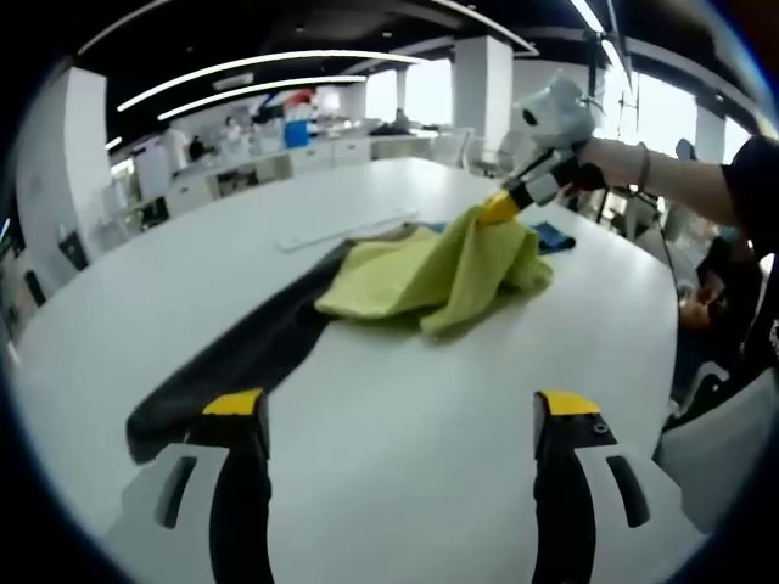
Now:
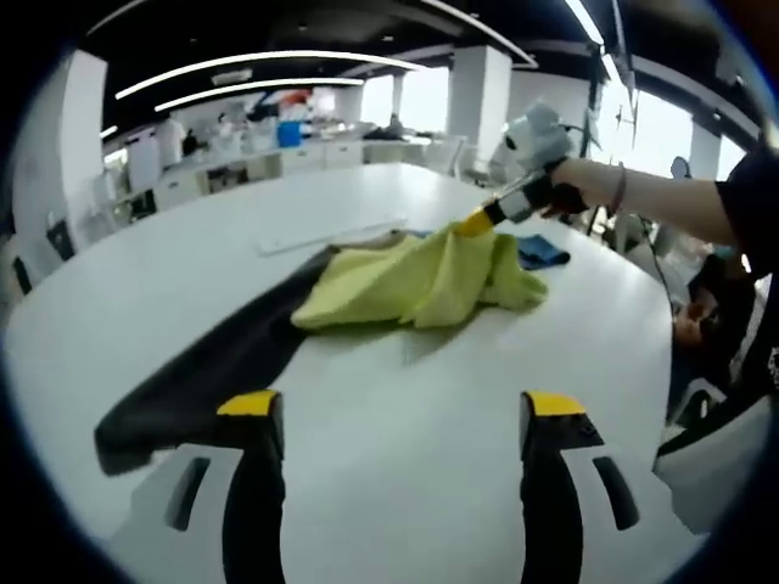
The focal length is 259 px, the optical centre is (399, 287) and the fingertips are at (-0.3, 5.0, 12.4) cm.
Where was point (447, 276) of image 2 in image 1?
[468, 264]
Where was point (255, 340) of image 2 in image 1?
[275, 334]
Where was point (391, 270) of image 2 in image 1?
[407, 260]
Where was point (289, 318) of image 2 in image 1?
[312, 307]
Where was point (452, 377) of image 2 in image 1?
[470, 366]
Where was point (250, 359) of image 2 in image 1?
[275, 349]
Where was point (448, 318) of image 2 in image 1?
[469, 307]
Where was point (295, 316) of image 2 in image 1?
[317, 306]
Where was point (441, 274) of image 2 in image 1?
[462, 262]
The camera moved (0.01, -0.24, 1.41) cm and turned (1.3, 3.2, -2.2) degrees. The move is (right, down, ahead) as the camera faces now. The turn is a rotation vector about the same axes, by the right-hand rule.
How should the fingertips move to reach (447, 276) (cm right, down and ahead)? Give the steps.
Same point in image 1: (468, 264)
Lens distortion: small
Corrected for the turn = (468, 264) rotated by (-1.3, -3.2, 2.2) degrees = (453, 273)
Shift in x = 453 − 447 = 6 px, too small to triangulate
Depth ≈ 26.9 cm
Right of the camera = (x − centre x) × depth / focal length = (447 − 399) × 26.9 / 259 = 5.0 cm
Down from the camera = (y − centre y) × depth / focal length = (276 − 287) × 26.9 / 259 = -1.1 cm
Offset = (right, down, depth) − fingertips = (5.0, -1.1, 26.9) − (-0.3, 5.0, 12.4) = (5.3, -6.1, 14.5) cm
Is that point where the fingertips would close? no
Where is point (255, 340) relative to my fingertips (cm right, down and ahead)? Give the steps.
Same point in image 1: (275, 334)
Lens distortion: too large to triangulate
Depth ≈ 22.1 cm
Right of the camera ≈ -14.1 cm
Down from the camera ≈ 5.1 cm
Offset = (right, down, depth) − fingertips = (-14.1, 5.1, 22.1) − (-0.3, 5.0, 12.4) = (-13.8, 0.1, 9.7) cm
Is that point where the fingertips would close? no
